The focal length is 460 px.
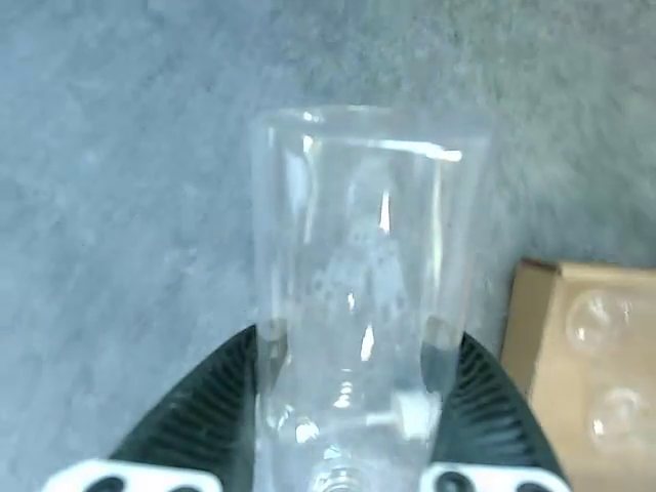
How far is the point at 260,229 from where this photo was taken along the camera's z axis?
227 mm

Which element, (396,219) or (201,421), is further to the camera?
(396,219)

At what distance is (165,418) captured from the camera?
0.249ft

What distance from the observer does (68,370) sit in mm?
236

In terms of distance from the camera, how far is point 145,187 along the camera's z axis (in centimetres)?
23.0

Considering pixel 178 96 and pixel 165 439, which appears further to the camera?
pixel 178 96

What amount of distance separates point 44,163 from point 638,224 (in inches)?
12.16

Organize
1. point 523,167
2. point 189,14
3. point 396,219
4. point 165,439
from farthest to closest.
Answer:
point 523,167
point 189,14
point 396,219
point 165,439

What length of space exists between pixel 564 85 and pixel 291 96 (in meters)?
0.143

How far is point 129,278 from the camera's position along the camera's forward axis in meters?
0.234

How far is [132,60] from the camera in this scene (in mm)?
223

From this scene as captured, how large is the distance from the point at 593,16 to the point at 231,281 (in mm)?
234

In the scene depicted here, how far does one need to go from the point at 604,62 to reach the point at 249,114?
0.616 ft

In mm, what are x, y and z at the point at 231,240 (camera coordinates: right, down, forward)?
(-56, -3, 236)

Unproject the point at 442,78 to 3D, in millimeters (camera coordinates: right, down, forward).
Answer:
(52, -86, 238)

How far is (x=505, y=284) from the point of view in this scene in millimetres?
251

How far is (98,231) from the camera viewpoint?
0.754 ft
